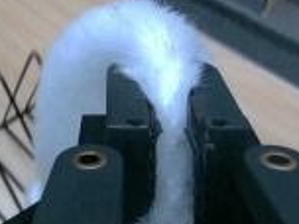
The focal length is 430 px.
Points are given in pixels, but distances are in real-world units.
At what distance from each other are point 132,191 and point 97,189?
0.079 feet

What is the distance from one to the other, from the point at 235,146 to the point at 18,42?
543 mm

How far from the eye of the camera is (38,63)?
0.55m

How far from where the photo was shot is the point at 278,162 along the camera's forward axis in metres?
0.07

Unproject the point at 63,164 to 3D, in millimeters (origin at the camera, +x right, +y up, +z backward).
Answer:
(-14, -8, -69)

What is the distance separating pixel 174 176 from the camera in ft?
0.30

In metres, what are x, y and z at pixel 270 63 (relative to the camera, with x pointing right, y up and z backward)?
(0.401, 0.163, -1.446)

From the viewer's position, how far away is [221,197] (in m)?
0.08

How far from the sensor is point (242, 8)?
1624 mm

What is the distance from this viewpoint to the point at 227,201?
0.08 metres

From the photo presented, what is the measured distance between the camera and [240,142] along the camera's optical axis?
0.08m

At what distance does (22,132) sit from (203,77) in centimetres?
40.9

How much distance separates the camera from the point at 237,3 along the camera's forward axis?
1635mm

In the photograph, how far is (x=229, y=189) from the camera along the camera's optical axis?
0.269 ft

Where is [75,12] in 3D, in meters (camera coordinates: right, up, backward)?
(-0.112, 0.149, -0.628)

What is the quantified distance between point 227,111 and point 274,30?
60.94 inches
